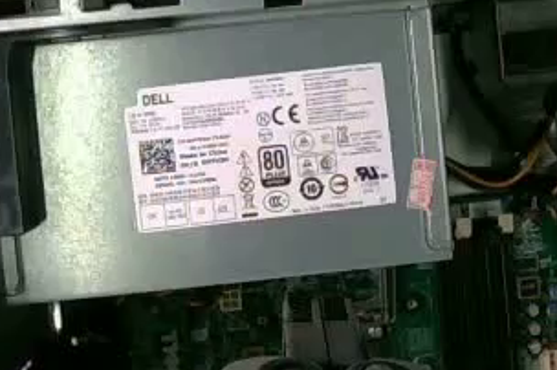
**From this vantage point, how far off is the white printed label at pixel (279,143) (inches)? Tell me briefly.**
Approximately 9in.

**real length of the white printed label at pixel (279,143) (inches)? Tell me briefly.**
Around 3in, longest side.

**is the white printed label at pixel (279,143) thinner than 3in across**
yes

